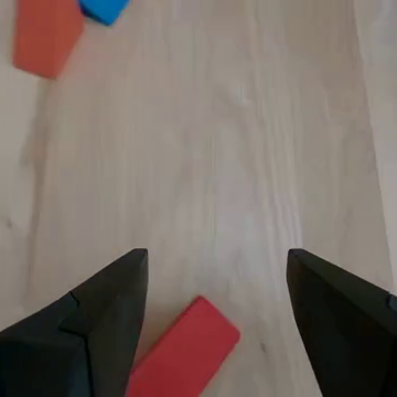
Give the two-axis move, ignoring depth, that centers the gripper on the red wedge block near (184, 347). Use centimeters.
=> The offset is 1.0 cm left and 6.3 cm down.
From the fingertips, how far forward (along the gripper axis) is the red wedge block near (184, 347), in centimeters?
=> The red wedge block near (184, 347): 3.1 cm.
